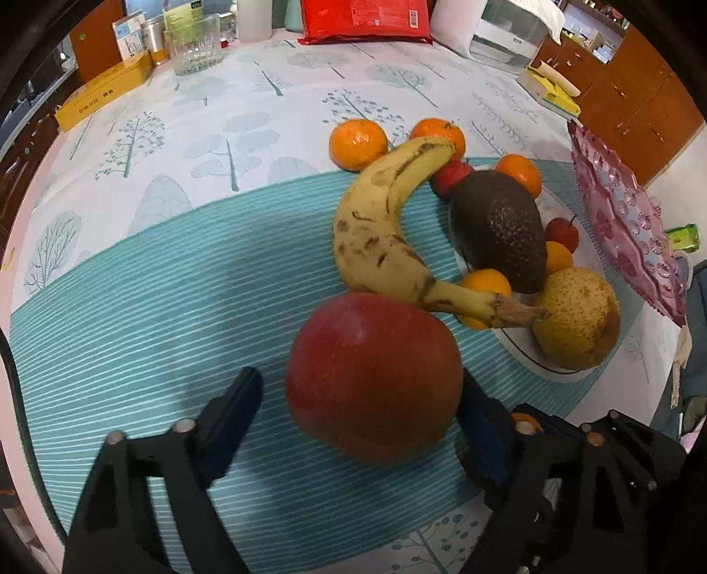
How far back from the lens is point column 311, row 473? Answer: 11.2 cm
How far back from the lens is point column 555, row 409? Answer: 13.9 cm
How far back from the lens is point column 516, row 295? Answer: 16.1 cm
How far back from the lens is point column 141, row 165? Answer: 16.1 cm
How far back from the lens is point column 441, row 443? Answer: 12.5 cm
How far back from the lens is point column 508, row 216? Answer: 12.1 cm
